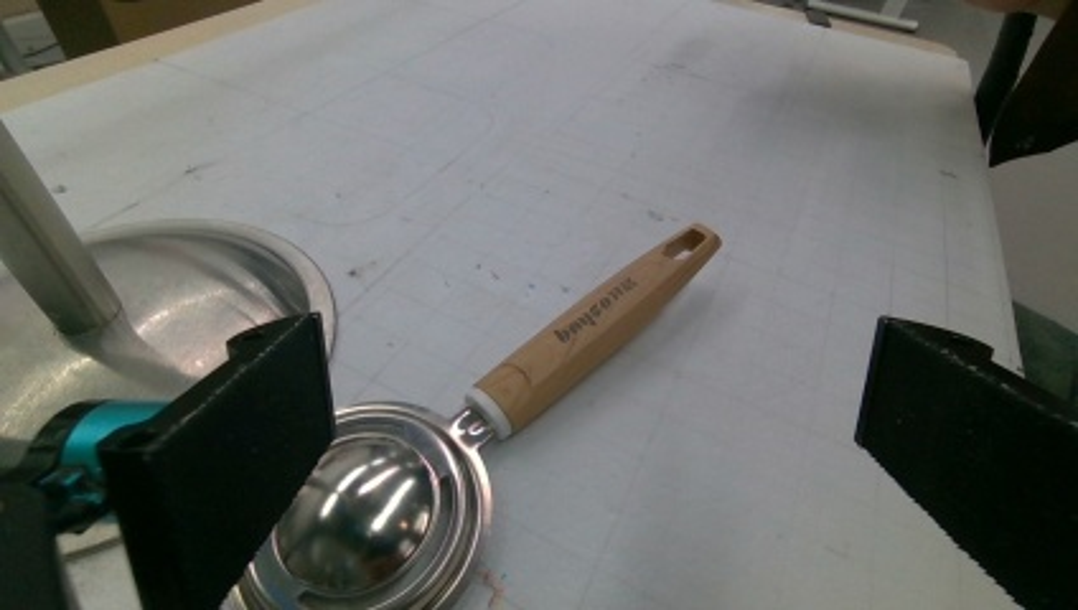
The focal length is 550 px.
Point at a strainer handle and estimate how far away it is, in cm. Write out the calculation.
Pixel: (608, 316)
Edge pixels: (579, 303), (616, 348)
Size in pixels = √((616 - 579)² + (348 - 303)²) = 58 px
True size ≈ 2.1 cm
Depth = focal length × true size / size in pixels = 550 × 2.1 / 58 = 19.9 cm
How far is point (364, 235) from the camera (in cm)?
25.3
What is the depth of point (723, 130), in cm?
35.2
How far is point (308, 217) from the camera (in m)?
0.259
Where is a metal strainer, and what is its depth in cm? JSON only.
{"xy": [372, 545], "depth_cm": 15.0}
